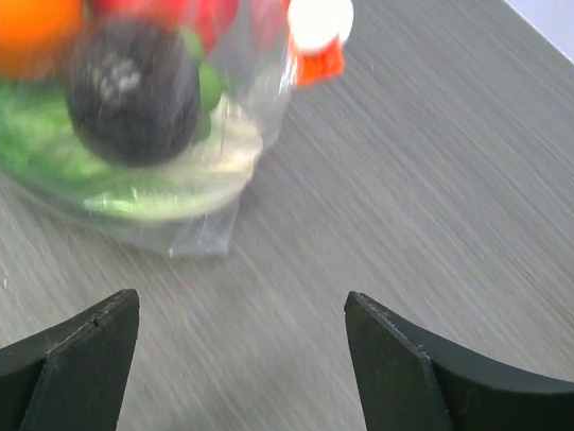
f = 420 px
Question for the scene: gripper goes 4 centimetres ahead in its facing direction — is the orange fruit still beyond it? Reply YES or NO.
YES
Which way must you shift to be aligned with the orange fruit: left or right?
left
